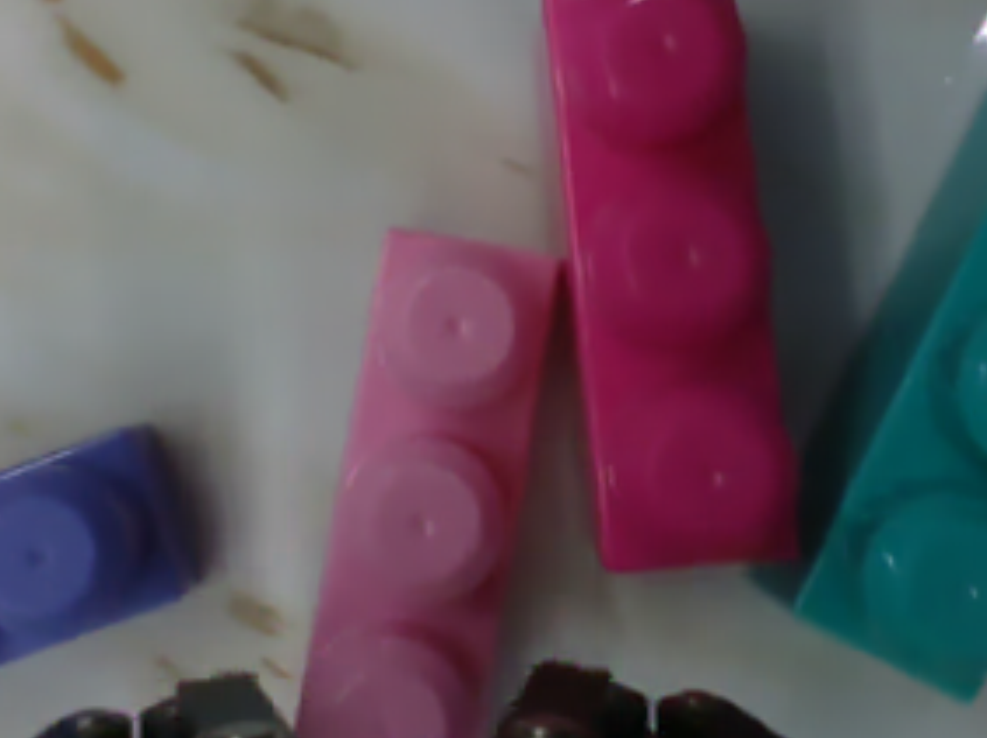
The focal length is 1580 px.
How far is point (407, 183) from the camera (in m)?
0.290
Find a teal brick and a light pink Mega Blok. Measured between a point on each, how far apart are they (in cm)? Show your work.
Teal brick: pixel (985, 410), depth ~ 22.9 cm
Light pink Mega Blok: pixel (463, 292), depth ~ 24.9 cm
Offset across the image ~ 7.7 cm
Depth offset = 24.9 - 22.9 = 2.0 cm
Straight-line distance = sqrt(offset across the image**2 + depth offset**2) = sqrt(7.7**2 + 2.0**2) = 8.0 cm
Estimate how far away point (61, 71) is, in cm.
29.4
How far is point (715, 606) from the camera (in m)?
0.282
